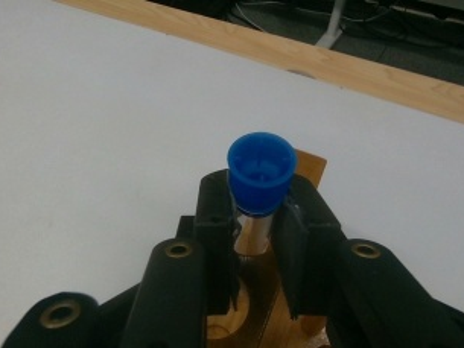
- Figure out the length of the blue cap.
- 2.1cm
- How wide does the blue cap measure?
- 1.5cm
